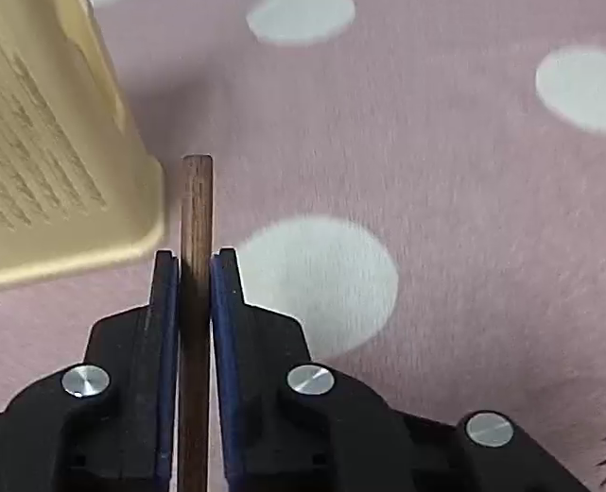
**Question:** From where this photo was taken, how far away is the surface at (x=544, y=250)? Answer in a sentence.
**Answer:** Measured from the camera, the surface at (x=544, y=250) is 22.3 centimeters away.

**Question:** From where this photo was taken, how far away is the surface at (x=555, y=165)? Answer in a sentence.
**Answer:** Measured from the camera, the surface at (x=555, y=165) is 24.6 centimeters away.

**Question:** From where this photo was taken, how far away is the surface at (x=201, y=42)? Answer in a sentence.
**Answer:** Measured from the camera, the surface at (x=201, y=42) is 35.1 centimeters away.

**Question:** From where this photo was taken, how far away is the surface at (x=484, y=453)? Answer in a sentence.
**Answer:** Measured from the camera, the surface at (x=484, y=453) is 6.8 centimeters away.

**Question:** From where this photo was taken, how far away is the surface at (x=280, y=78)? Answer in a sentence.
**Answer:** Measured from the camera, the surface at (x=280, y=78) is 31.6 centimeters away.

**Question:** From where this photo was taken, how far away is the surface at (x=472, y=26)? Answer in a sentence.
**Answer:** Measured from the camera, the surface at (x=472, y=26) is 31.6 centimeters away.

**Question:** Please determine how far apart the surface at (x=201, y=42) and the surface at (x=486, y=70) are. Answer in a sentence.
**Answer:** The direct distance between the surface at (x=201, y=42) and the surface at (x=486, y=70) works out to 18.0 centimeters.

**Question:** Give me the direct distance from the surface at (x=555, y=165) to the surface at (x=280, y=78). Answer in a sentence.
**Answer:** A string stretched from the surface at (x=555, y=165) to the surface at (x=280, y=78) would measure 15.8 centimeters.

